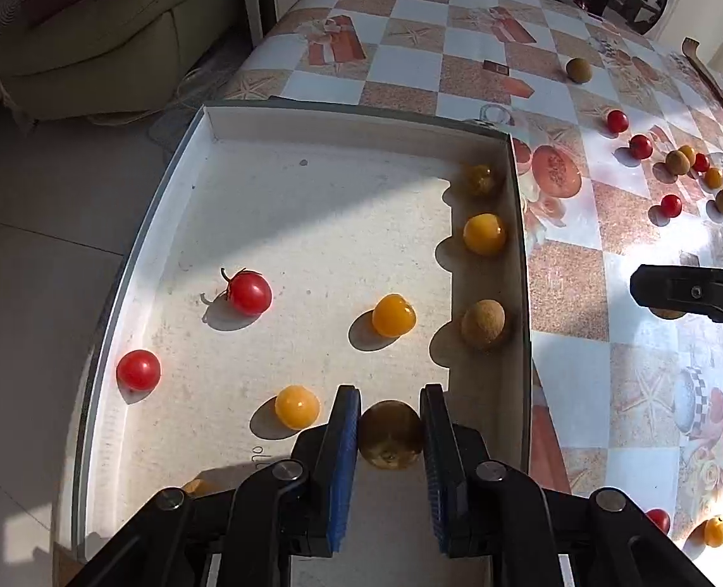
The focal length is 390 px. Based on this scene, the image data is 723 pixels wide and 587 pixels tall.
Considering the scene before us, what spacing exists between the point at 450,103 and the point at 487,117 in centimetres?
3.2

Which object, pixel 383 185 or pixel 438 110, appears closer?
pixel 383 185

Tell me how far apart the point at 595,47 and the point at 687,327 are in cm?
36.2

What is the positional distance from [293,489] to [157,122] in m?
1.310

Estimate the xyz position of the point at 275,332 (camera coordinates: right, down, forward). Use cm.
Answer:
(-4.5, 2.0, 20.1)

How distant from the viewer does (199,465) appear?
0.173 metres

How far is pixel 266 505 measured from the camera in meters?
0.064

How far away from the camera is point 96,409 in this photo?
15.5cm

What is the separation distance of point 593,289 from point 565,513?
194 mm

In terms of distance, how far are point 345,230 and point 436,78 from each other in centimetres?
18.1

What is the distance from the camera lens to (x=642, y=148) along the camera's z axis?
0.829ft

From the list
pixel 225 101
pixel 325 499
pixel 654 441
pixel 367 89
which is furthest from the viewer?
pixel 367 89

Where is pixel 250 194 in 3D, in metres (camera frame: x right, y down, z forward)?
(-0.071, -0.062, 0.236)

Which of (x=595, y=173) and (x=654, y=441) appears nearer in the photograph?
(x=654, y=441)

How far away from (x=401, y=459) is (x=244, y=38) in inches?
59.05

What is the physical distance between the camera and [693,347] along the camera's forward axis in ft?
0.651

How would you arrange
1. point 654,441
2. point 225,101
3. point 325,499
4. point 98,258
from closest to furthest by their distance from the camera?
point 325,499
point 654,441
point 225,101
point 98,258

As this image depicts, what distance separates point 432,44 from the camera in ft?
1.051

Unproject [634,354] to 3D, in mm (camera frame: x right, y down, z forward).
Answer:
(169, 39, 199)

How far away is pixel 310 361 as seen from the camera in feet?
0.641

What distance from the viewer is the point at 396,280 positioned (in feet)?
0.703

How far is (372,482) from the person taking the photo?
173 mm
